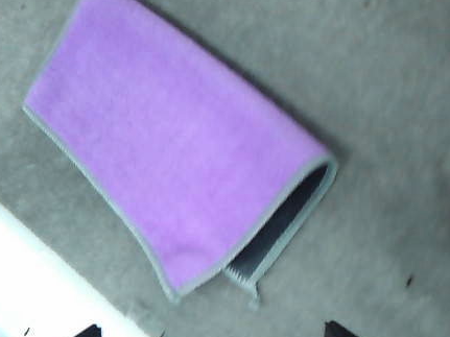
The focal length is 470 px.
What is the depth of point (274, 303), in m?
0.283
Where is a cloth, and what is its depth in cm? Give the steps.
Pixel: (196, 160)
Opposite edges: (115, 210), (226, 66)
Apparent size = √((226 - 115)² + (210 - 66)²) = 182 px
Physical size ≈ 12.4 cm
Depth = focal length · physical size / apparent size = 470 · 12.4 / 182 = 32.0 cm
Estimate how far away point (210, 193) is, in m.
0.300
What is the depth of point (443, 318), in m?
0.242
